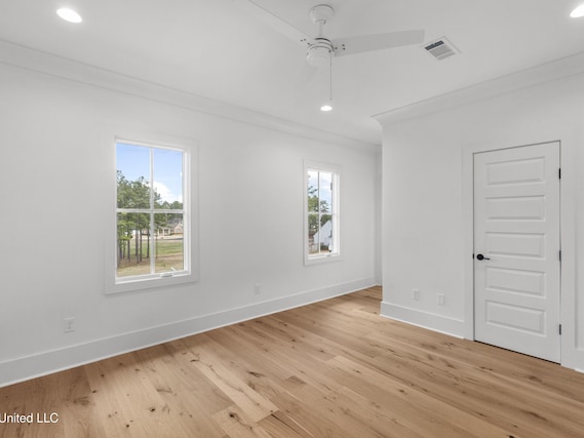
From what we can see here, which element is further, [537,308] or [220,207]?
[220,207]

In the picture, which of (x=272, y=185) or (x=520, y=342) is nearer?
(x=520, y=342)

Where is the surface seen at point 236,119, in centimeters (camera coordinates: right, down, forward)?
(-72, -131, 401)

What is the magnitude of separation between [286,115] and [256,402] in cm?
342

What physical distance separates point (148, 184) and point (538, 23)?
148 inches

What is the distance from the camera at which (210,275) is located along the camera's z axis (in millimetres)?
3778

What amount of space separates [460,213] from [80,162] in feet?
13.2

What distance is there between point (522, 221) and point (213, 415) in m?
3.30

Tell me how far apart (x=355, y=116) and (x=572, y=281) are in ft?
9.90

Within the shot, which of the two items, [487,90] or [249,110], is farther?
[249,110]

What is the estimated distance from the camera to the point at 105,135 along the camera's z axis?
3.04 metres

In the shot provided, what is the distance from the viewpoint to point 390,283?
13.7ft

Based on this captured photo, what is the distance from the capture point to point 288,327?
12.4 ft

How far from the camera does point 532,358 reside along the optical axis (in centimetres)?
292

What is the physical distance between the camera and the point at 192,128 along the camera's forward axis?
3638 millimetres

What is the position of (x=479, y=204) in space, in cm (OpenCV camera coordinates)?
(208, -16, 333)

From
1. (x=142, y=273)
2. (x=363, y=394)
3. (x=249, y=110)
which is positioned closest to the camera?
(x=363, y=394)

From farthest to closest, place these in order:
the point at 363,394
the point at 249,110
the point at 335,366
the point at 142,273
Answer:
the point at 249,110
the point at 142,273
the point at 335,366
the point at 363,394

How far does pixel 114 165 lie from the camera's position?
10.2ft

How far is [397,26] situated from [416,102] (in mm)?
1678

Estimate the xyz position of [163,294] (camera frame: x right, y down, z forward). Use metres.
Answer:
(-1.43, 0.85, 3.42)

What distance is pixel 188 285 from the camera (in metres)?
3.60

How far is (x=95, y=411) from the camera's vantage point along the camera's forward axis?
2.19m
